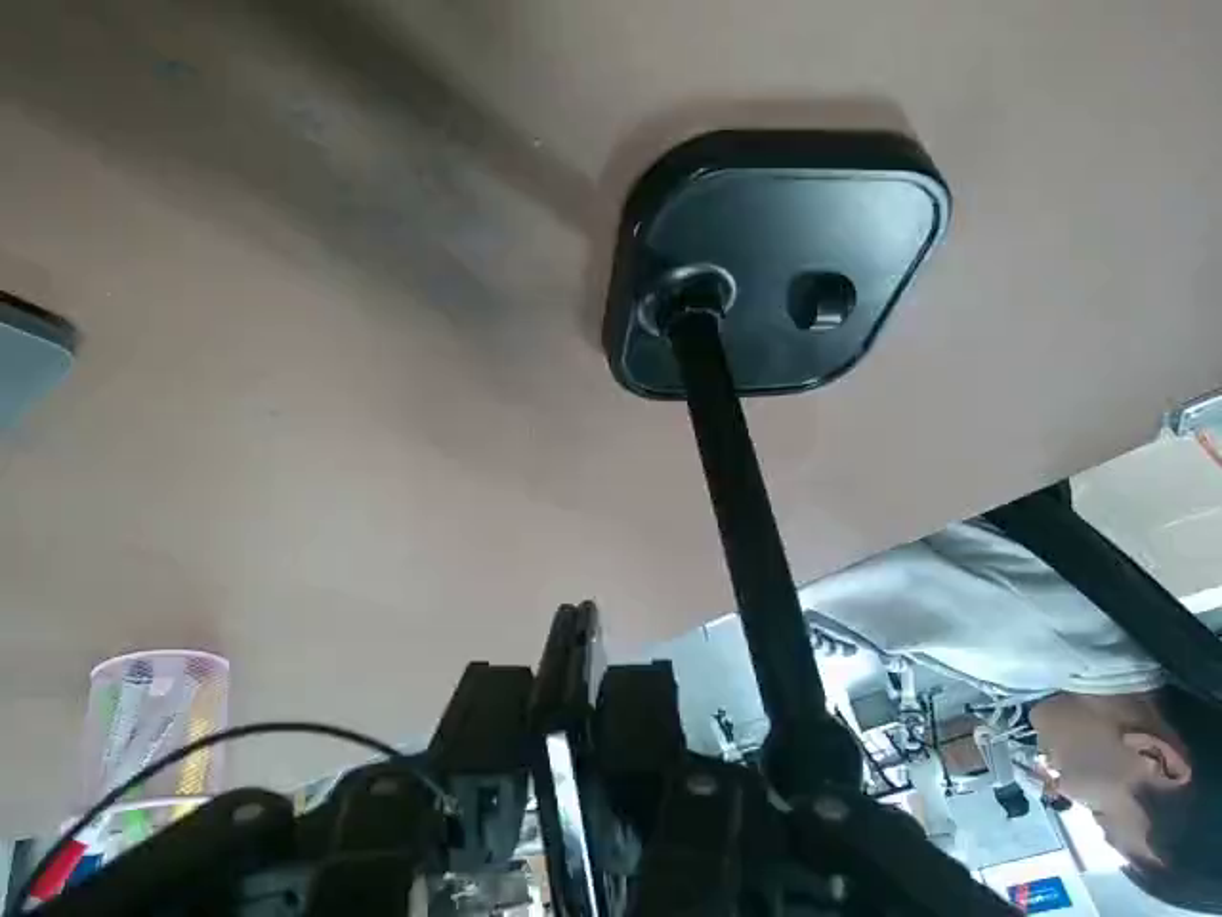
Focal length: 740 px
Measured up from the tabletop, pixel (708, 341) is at 1.6 inches.
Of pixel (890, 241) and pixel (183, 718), pixel (890, 241) is lower.
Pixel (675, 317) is 1.0 inches above the tabletop.
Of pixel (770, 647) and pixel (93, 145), pixel (770, 647) is higher.
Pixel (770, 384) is 0.7 inches above the tabletop.
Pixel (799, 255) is 0.7 inches above the tabletop.
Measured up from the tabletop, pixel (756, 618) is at 5.7 inches.
